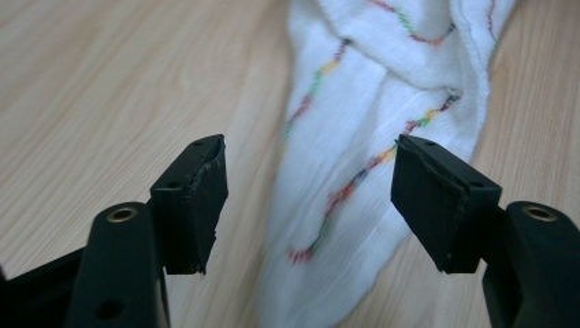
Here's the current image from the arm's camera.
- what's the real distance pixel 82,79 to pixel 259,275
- 0.149 metres
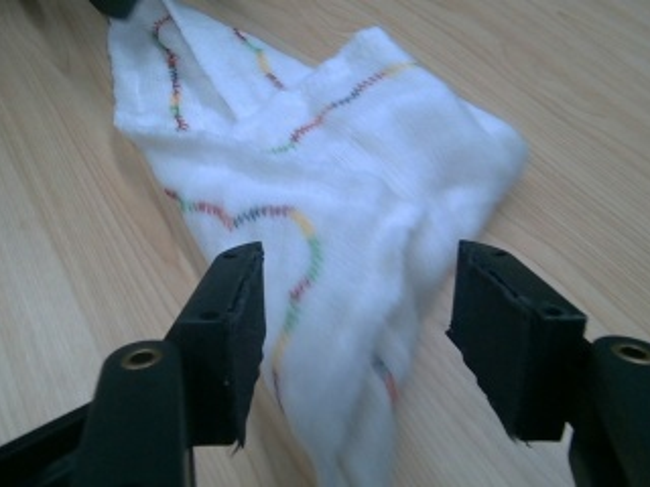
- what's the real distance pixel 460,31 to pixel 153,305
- 0.246 metres
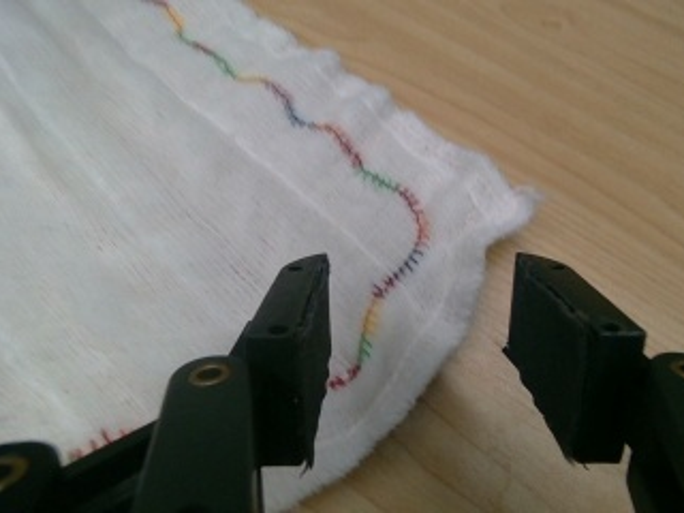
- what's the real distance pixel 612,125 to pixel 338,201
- 0.114 metres
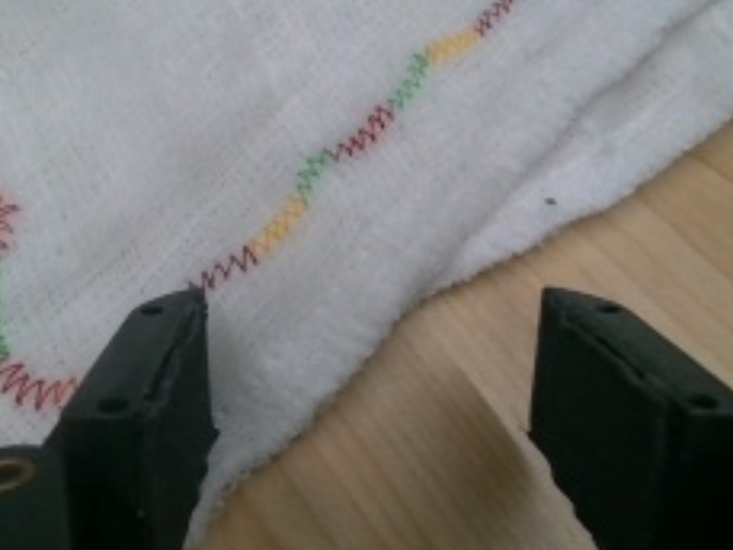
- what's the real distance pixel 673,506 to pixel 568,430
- 0.019 metres
